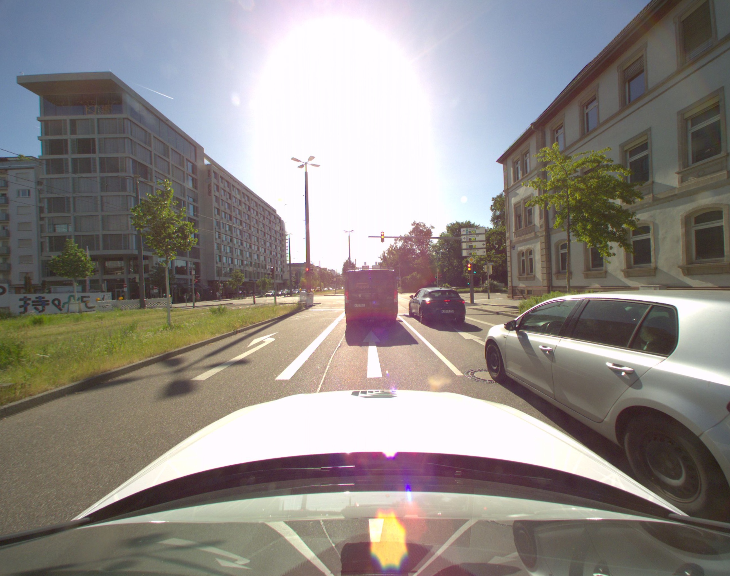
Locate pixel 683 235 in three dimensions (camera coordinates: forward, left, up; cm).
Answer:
(1060, -1217, 195)

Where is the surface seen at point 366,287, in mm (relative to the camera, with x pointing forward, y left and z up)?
(10310, 121, -19)

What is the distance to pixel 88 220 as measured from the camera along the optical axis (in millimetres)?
44051

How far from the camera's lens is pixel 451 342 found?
728cm

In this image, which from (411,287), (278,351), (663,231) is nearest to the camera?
(278,351)

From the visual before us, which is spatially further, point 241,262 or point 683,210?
point 241,262

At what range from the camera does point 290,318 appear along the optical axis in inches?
546

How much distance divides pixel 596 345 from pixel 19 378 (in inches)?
287

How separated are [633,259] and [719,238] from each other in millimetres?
3192

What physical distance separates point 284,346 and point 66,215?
60703 mm

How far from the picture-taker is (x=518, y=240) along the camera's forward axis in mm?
21933

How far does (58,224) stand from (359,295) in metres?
61.1

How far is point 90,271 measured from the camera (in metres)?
21.2

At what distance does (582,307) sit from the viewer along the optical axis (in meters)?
2.83

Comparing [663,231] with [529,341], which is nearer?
[529,341]

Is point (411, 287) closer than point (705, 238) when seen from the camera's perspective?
No

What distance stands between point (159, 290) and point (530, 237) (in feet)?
174

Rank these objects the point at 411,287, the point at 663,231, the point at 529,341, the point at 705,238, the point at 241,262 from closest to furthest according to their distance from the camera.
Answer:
the point at 529,341
the point at 705,238
the point at 663,231
the point at 411,287
the point at 241,262

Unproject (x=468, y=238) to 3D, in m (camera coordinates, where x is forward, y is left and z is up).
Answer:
(21.36, -7.71, 3.71)

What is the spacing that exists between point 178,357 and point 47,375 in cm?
208

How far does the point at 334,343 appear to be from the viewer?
740cm

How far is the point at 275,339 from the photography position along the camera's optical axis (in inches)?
322

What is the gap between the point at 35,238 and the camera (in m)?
48.7
